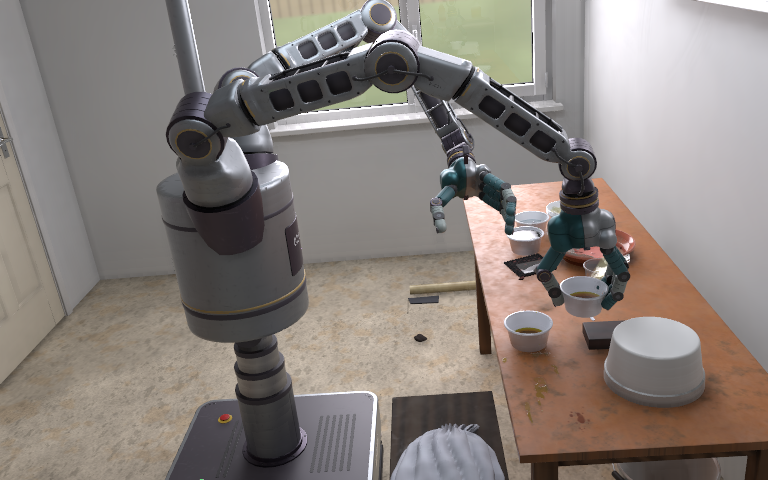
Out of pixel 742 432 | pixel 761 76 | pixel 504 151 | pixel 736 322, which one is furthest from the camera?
pixel 504 151

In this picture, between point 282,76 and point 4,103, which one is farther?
point 4,103

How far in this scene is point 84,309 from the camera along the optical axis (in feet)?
12.661

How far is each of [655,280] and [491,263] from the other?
48.3cm

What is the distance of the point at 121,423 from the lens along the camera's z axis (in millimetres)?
2831

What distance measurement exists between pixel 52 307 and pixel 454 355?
218.5cm

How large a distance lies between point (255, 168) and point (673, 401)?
46.16 inches

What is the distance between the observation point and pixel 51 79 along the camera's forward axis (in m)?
3.750

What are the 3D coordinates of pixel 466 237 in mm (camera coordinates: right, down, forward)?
(484, -15, 4034)

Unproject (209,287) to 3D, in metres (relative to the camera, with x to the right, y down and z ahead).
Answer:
(-0.449, 0.122, 1.768)

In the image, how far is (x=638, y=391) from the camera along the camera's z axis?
4.757ft

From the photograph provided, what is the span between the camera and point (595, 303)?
1.606 m

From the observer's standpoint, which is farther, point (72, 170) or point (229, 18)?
point (72, 170)

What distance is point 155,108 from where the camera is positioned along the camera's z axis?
3794 millimetres

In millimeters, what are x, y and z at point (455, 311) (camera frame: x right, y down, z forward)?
(355, 355, 3411)

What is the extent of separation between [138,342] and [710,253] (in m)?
2.638

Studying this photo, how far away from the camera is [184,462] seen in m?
2.135

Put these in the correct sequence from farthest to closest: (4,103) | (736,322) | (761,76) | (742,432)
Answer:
(4,103)
(736,322)
(761,76)
(742,432)

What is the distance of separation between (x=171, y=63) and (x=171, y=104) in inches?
8.77

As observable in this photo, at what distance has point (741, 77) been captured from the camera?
187.5 centimetres

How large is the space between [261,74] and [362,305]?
1854mm

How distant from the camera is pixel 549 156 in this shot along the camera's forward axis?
145.5 cm

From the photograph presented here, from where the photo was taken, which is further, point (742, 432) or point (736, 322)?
point (736, 322)
